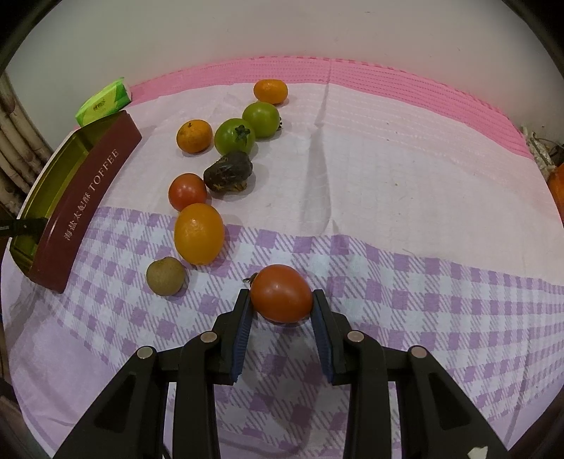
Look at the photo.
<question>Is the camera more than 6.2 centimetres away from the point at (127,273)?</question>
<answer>Yes</answer>
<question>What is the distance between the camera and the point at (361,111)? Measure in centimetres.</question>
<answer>About 21.1 centimetres</answer>
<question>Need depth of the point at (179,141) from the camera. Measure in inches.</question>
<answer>About 7.1 inches</answer>
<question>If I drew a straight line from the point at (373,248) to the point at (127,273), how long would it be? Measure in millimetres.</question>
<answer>About 185 millimetres</answer>
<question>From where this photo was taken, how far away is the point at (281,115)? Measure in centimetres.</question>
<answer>About 21.2 centimetres</answer>
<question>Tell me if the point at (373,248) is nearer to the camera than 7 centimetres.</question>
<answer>No</answer>
